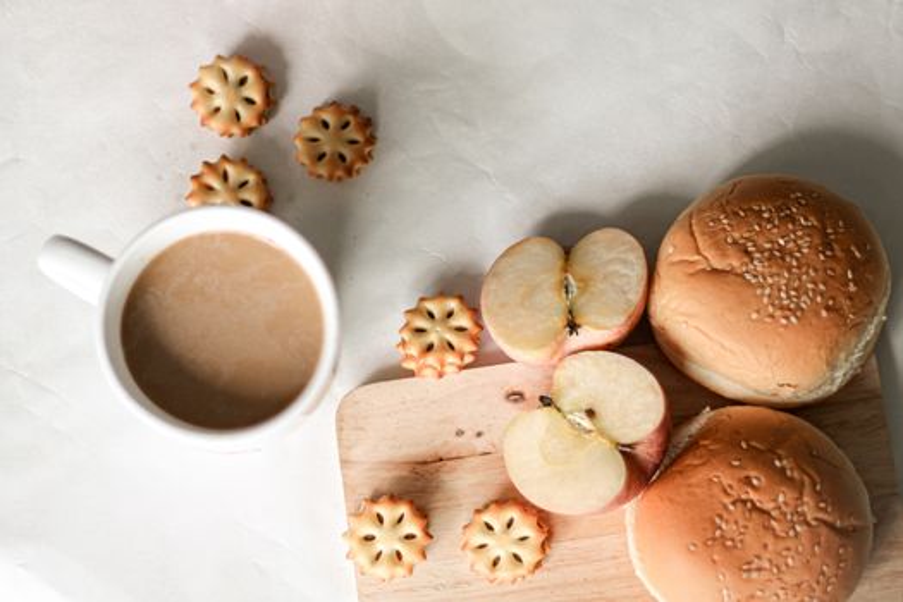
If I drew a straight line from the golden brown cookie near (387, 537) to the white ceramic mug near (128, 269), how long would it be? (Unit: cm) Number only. 15.9
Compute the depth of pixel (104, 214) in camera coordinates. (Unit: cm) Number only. 73.1
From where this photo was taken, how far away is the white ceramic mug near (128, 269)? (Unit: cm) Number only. 62.9
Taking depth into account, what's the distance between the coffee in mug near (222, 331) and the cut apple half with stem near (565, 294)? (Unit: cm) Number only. 14.4
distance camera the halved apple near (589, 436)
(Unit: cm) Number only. 65.4
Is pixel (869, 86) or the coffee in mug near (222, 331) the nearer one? coffee in mug near (222, 331)
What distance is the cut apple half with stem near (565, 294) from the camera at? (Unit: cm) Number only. 67.6
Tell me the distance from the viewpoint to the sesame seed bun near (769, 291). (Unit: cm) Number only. 65.4
